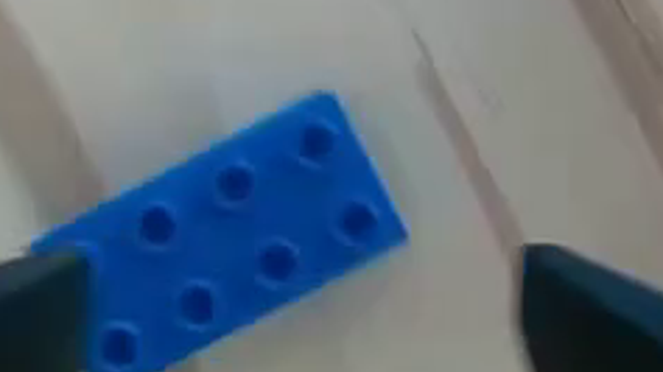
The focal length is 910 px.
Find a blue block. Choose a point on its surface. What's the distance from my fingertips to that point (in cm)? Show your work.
Where the fingertips would meet: pixel (303, 289), depth ≈ 11.0 cm
Blue block: pixel (239, 227), depth ≈ 16.5 cm
Forward = object depth - fingertip depth = 16.5 - 11.0 = 5.5 cm
Right of the fingertips ≈ -0.6 cm
Down from the fingertips ≈ -0.2 cm
Straight-line distance = sqrt(forward^2 + right^2 + down^2) = sqrt(5.5^2 + (-0.6)^2 + (-0.2)^2) = 5.5 cm
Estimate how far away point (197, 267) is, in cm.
16.5
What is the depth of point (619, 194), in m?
0.189
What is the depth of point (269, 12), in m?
0.190
